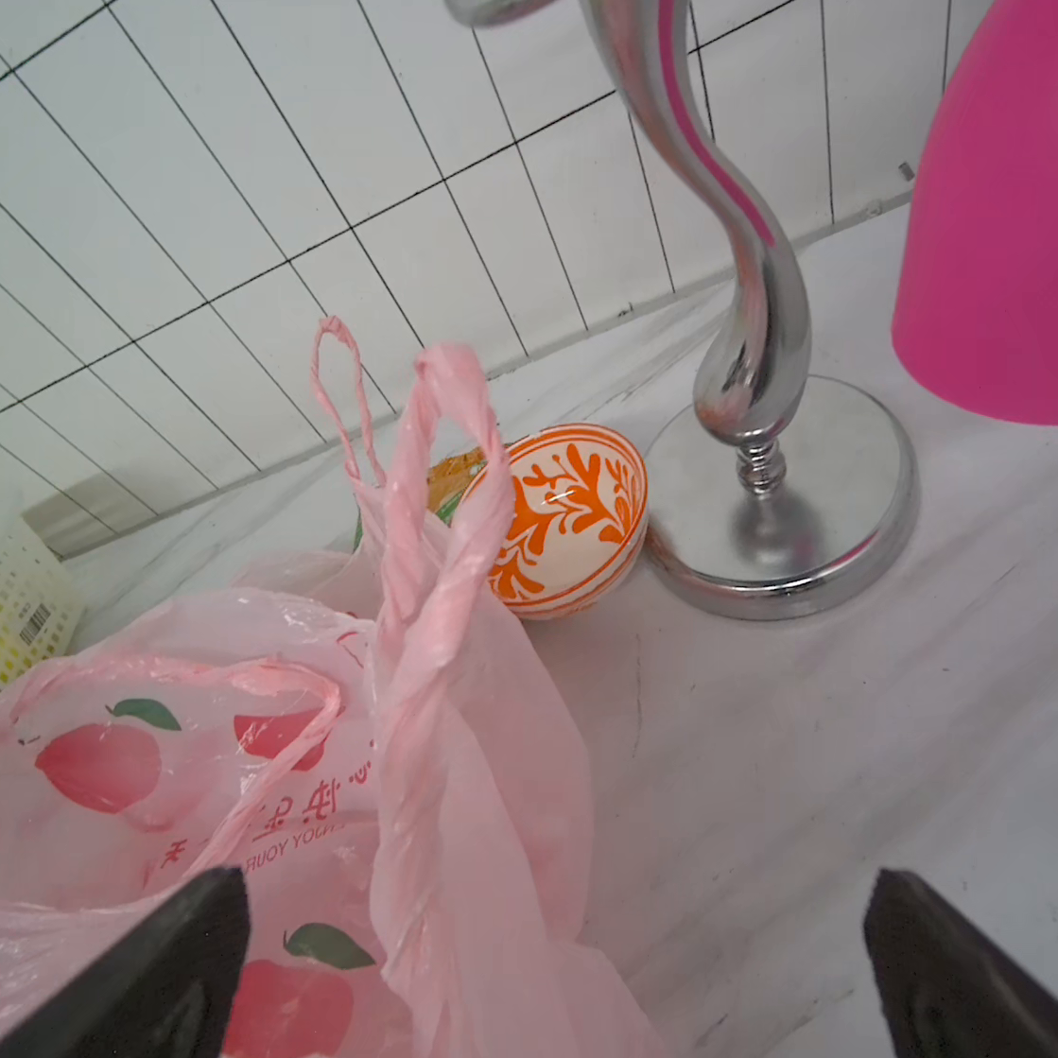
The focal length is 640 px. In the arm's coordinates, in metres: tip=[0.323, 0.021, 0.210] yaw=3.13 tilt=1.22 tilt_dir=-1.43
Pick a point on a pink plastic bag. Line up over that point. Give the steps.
Pink plastic bag: pixel (321, 729)
Where the gripper would land: (763, 1050)
Error right in the picture ≈ -0.153 m
Error up in the picture ≈ 0.099 m
Picture right, in the arm's axes = (cos(yaw), sin(yaw)) = (cos(3.13), sin(3.13)) = (-1.000, 0.012)
Picture up, in the arm's axes = (-sin(yaw), cos(yaw)) = (-0.012, -1.000)
Move = error right · picture right + error up · picture up = -0.153 · (-1.000, 0.012) + 0.099 · (-0.012, -1.000) = (0.152, -0.101) m
Target = tip + move = (0.323, 0.021) + (0.152, -0.101) = (0.475, -0.080) m
Length of the move = √(0.152² + (-0.101)²) = 0.182 m
Lined up to begin with (within 0.02 m)? 0.182 ≥ 0.02, so no
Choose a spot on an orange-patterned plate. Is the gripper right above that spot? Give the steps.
Orange-patterned plate: pixel (567, 556)
Where the gripper would land: (763, 1050)
Error right in the picture ≈ -0.066 m
Error up in the picture ≈ 0.216 m
Picture right, in the arm's axes = (cos(yaw), sin(yaw)) = (cos(3.13), sin(3.13)) = (-1.000, 0.012)
Picture up, in the arm's axes = (-sin(yaw), cos(yaw)) = (-0.012, -1.000)
Move = error right · picture right + error up · picture up = -0.066 · (-1.000, 0.012) + 0.216 · (-0.012, -1.000) = (0.063, -0.217) m
Target = tip + move = (0.323, 0.021) + (0.063, -0.217) = (0.386, -0.196) m
Length of the move = √(0.063² + (-0.217)²) = 0.226 m
Lined up (within 0.02 m)? 0.226 ≥ 0.02, so no
